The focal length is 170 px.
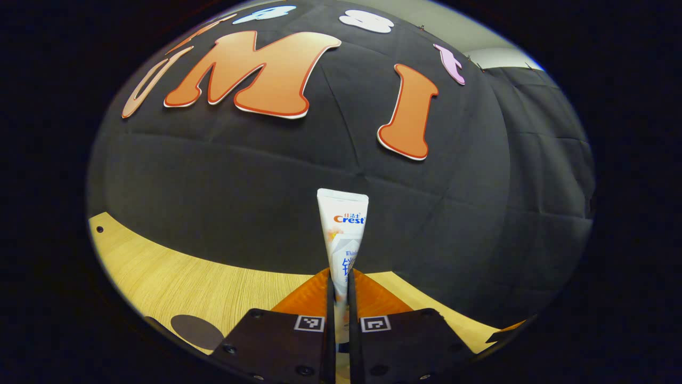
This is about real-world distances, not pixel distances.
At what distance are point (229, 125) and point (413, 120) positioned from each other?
0.449 meters

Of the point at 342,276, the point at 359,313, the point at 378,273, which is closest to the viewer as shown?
the point at 359,313

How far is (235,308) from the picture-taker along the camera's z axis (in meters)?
0.220

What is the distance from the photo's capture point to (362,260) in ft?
1.532

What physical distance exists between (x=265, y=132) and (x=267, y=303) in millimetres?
412

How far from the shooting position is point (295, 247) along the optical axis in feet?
1.258

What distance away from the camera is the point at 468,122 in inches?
18.61

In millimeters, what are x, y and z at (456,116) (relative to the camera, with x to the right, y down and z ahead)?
(422, -324, 447)

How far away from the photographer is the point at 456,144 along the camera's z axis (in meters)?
0.472

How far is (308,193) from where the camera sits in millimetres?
362

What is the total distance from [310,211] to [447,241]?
550 millimetres

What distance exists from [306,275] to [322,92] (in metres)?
0.519

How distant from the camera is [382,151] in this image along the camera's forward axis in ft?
1.289

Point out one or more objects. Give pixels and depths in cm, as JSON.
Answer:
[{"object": "tube", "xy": [342, 240], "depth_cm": 11.8}]

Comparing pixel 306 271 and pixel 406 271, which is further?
pixel 406 271

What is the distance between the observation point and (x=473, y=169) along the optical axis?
20.79 inches

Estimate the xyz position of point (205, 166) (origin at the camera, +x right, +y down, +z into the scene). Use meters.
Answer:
(-0.284, -0.070, 0.272)

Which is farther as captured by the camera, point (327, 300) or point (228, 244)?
point (228, 244)
